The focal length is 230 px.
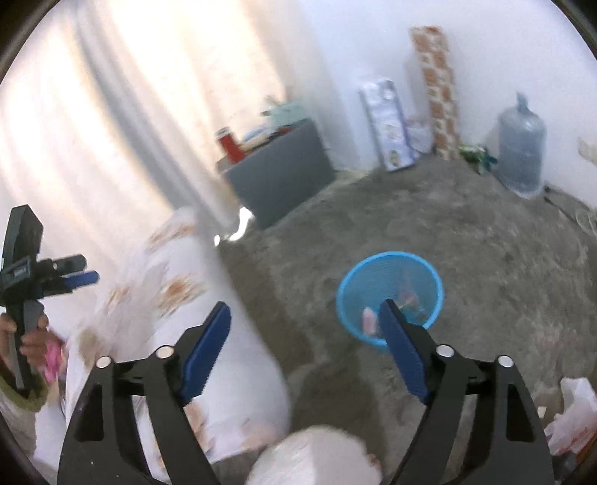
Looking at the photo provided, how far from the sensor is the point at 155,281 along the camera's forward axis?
46.1 centimetres

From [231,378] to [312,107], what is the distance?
1221 millimetres

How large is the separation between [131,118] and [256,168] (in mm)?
689

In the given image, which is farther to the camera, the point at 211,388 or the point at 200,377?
the point at 211,388

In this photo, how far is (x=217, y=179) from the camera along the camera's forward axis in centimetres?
116.0

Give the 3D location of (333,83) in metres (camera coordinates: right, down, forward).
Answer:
(0.158, -0.746, 0.908)

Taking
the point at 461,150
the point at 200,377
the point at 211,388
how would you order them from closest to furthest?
the point at 200,377 → the point at 211,388 → the point at 461,150

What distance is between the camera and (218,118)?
42.52 inches

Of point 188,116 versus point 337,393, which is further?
point 188,116

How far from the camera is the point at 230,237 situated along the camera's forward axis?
1.20 meters

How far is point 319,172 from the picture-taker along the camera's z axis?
1200mm

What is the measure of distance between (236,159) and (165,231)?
511 millimetres

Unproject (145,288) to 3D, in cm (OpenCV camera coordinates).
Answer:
(-36.0, 10.5, 46.0)

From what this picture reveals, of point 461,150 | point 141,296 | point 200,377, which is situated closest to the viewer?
point 200,377

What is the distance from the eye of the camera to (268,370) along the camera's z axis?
0.796ft

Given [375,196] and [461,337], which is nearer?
[461,337]

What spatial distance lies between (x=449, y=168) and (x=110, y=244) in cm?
178.9

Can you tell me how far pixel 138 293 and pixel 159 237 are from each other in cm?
24.5

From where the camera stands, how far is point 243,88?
3.479 ft

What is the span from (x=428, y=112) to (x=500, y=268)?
2.971 ft

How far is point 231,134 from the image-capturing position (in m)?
0.96

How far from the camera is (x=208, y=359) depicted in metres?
0.08

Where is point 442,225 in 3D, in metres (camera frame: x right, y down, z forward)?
(0.516, -0.064, 0.731)
